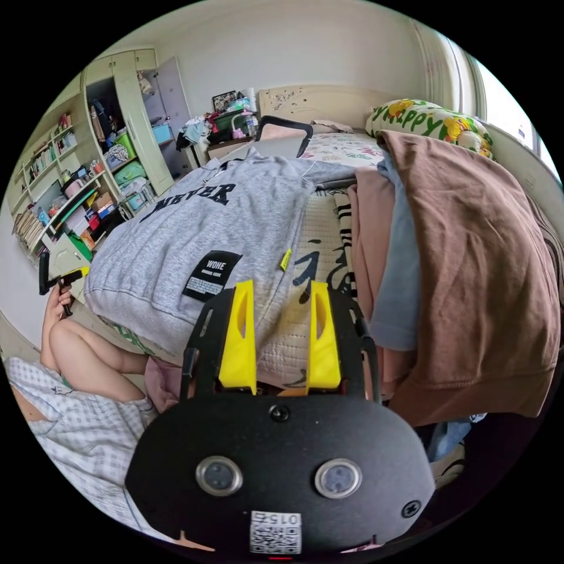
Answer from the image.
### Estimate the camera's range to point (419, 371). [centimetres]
9.9 centimeters.

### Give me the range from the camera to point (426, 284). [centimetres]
10.6 centimeters.

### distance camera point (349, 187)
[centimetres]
30.5 centimeters.

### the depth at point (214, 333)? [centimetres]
7.7 centimeters.

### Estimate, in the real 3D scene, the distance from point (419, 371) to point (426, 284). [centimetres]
7.3 centimeters.

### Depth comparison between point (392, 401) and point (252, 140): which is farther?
Point (252, 140).

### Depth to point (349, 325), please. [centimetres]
8.1 centimeters.

